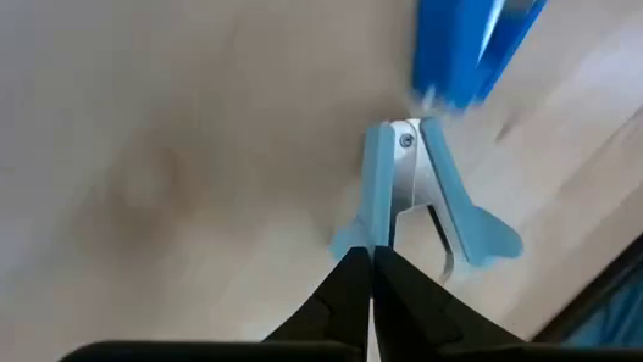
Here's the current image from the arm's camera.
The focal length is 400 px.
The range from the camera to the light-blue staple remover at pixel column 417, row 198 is 11.8cm.
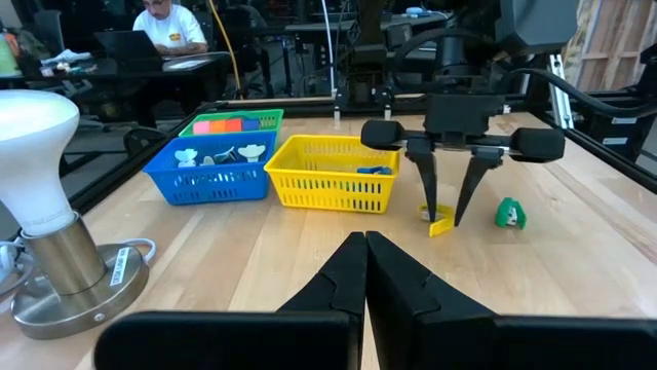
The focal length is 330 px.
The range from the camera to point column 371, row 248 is 9.1cm.
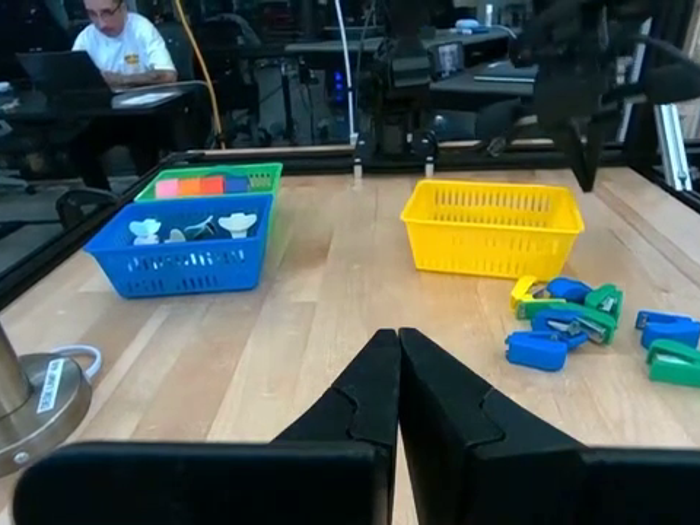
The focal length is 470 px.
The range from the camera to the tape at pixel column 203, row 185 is 54.2cm.
